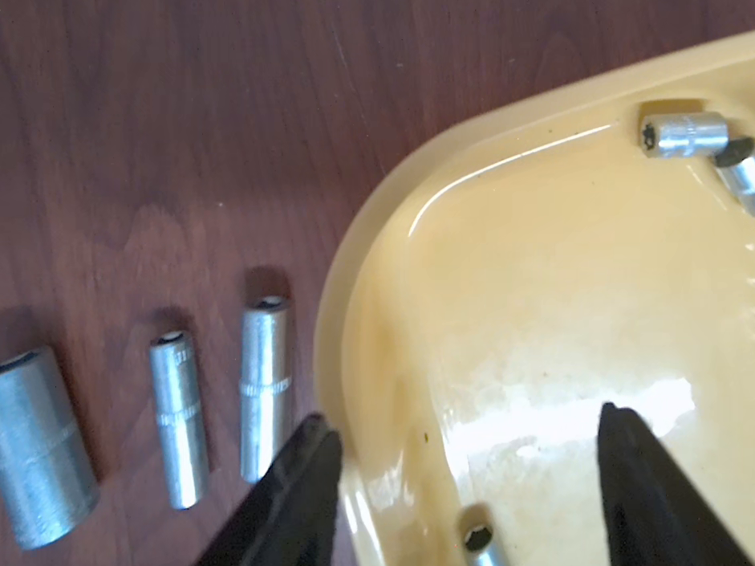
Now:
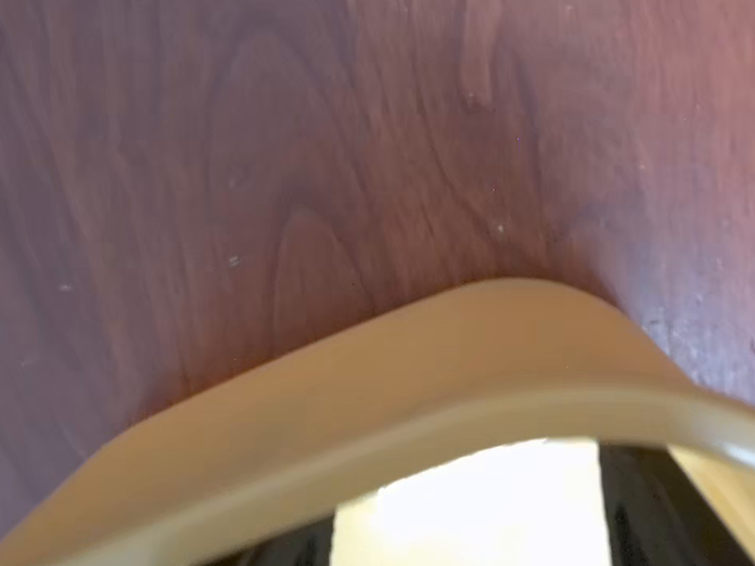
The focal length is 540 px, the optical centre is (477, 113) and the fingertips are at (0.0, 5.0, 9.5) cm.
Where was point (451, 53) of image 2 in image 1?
out of view
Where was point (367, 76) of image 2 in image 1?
out of view
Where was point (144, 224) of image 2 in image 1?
[458, 29]
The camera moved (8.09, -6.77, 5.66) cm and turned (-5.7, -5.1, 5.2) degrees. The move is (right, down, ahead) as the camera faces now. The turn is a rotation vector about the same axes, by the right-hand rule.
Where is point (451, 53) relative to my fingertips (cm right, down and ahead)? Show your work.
Same point in image 1: out of view, so can't triangulate
Depth by eye ≈ 12.1 cm
Right of the camera = (x − centre x) × depth ÷ focal length = (451 − 477) × 12.1 ÷ 540 = -0.6 cm
Down from the camera = (y − centre y) × depth ÷ focal length = (53 − 113) × 12.1 ÷ 540 = -1.3 cm
From the fingertips = (right, down, depth) − fingertips = (-0.6, -1.3, 12.1) − (0.0, 5.0, 9.5) = (-0.6, -6.3, 2.6) cm
Is that point where the fingertips would close? no
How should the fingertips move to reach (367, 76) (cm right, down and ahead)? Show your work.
Same point in image 1: out of view, so can't triangulate
Depth by eye ≈ 12.0 cm
Right of the camera = (x − centre x) × depth ÷ focal length = (367 − 477) × 12.0 ÷ 540 = -2.4 cm
Down from the camera = (y − centre y) × depth ÷ focal length = (76 − 113) × 12.0 ÷ 540 = -0.8 cm
From the fingertips = (right, down, depth) − fingertips = (-2.4, -0.8, 12.0) − (0.0, 5.0, 9.5) = (-2.4, -5.8, 2.5) cm
Is that point where the fingertips would close? no
